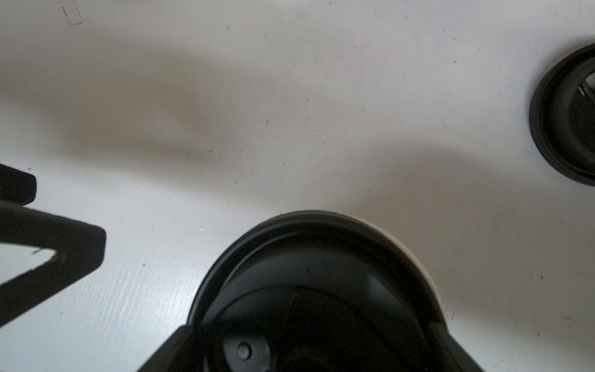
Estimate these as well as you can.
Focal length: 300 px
<question>which one closer to camera, pixel (x=425, y=24) or the lid at (x=317, y=262)?</question>
<answer>the lid at (x=317, y=262)</answer>
<question>which one closer to camera, pixel (x=417, y=360) or pixel (x=332, y=149)?</question>
<answer>pixel (x=417, y=360)</answer>
<question>Tell me how far it is between the lid at (x=317, y=262) and pixel (x=404, y=208).</question>
<answer>My estimate is 14.3 centimetres.</answer>
<question>Can you tell how far pixel (x=467, y=147) is from the camera?</question>
<answer>It's 20.9 centimetres away.</answer>
<question>I'd like the distance from the camera to pixel (x=448, y=212).</question>
<answer>Depth: 20.7 centimetres.</answer>
